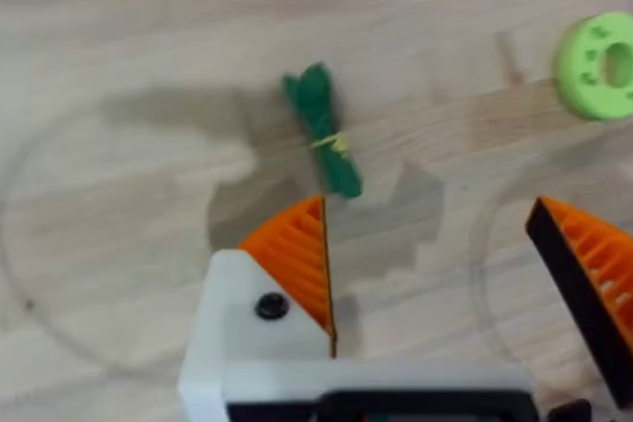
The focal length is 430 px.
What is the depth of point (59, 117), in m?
0.29
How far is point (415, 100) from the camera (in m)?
0.35
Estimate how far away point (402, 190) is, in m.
0.35
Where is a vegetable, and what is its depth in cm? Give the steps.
Position in the image: (325, 129)
Endpoints: (303, 72), (340, 195)
Size in pixels = sqrt((340 - 303)^2 + (195 - 72)^2) = 128 px
Actual size ≈ 9.8 cm
Distance from the camera = focal length * actual size / size in pixels = 430 * 9.8 / 128 = 32.9 cm
